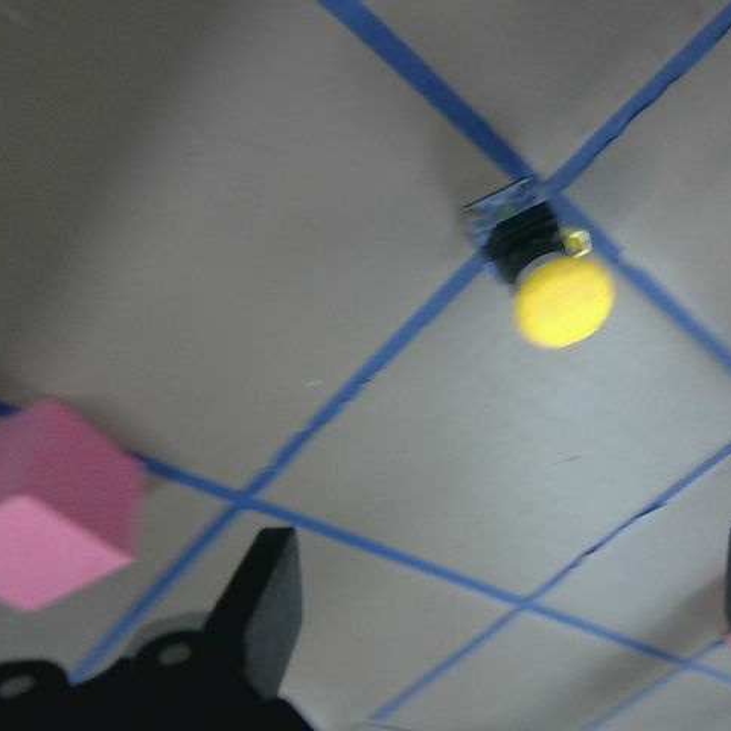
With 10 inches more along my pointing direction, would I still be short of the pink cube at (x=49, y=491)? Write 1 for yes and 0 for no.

0

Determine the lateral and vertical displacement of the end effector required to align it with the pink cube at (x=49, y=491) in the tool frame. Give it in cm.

17.6 centimeters left / 3.7 centimeters down

